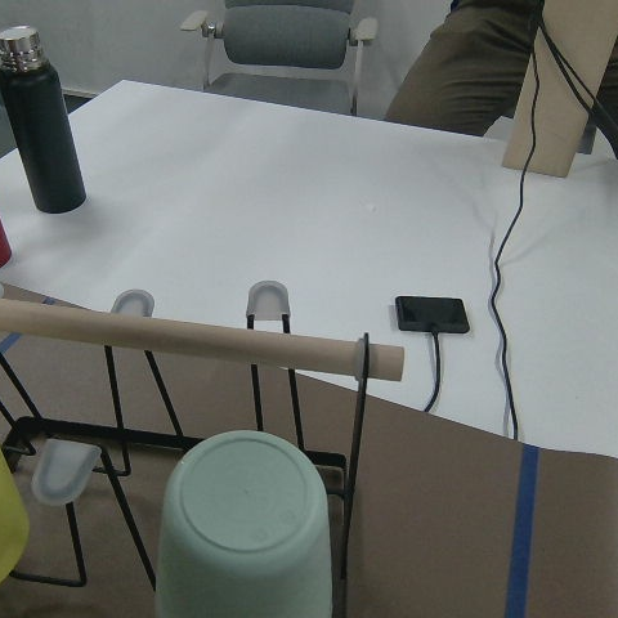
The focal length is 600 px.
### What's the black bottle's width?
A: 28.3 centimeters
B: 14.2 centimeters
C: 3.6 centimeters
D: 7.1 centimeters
D: 7.1 centimeters

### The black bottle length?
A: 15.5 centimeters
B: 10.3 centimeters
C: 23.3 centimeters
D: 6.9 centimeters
C: 23.3 centimeters

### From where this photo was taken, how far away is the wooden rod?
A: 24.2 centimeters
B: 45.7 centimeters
A: 24.2 centimeters

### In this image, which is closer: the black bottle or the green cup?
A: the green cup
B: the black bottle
A: the green cup

